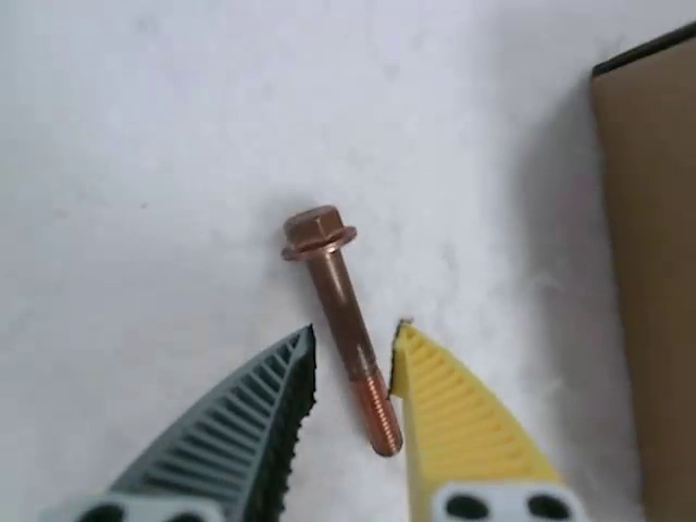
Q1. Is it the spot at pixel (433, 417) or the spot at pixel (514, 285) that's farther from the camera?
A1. The spot at pixel (514, 285)

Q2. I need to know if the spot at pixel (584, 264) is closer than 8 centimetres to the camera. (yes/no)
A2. No

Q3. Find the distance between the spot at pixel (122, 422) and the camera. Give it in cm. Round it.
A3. 14 centimetres

